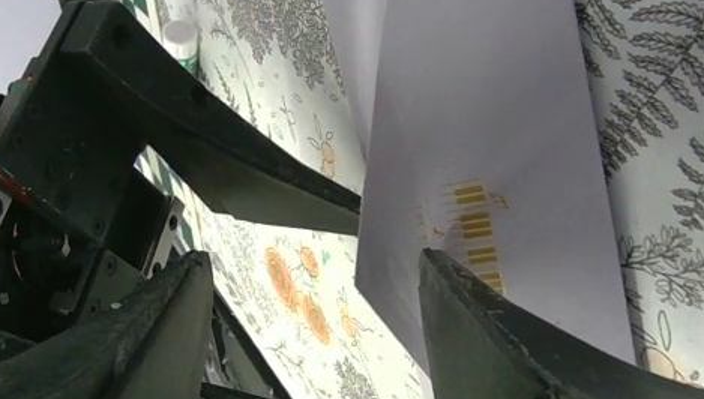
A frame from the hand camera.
<question>i need the depth for the spot at pixel (x=296, y=314)
Tell me briefly.</question>
<answer>Looks like 375 mm.</answer>
<question>i need the depth for the spot at pixel (x=652, y=29)
Tell me briefly.</question>
<answer>Looks like 124 mm.</answer>
<question>i need the depth for the spot at pixel (x=14, y=285)
Tell me briefly.</question>
<answer>Looks like 189 mm.</answer>
<question>i need the depth for the spot at pixel (x=502, y=78)
Tell me briefly.</question>
<answer>Looks like 162 mm.</answer>
<question>i need the depth for the spot at pixel (x=667, y=249)
Tell me briefly.</question>
<answer>Looks like 138 mm.</answer>
<question>i need the depth for the spot at pixel (x=500, y=93)
Tell me briefly.</question>
<answer>Looks like 165 mm.</answer>
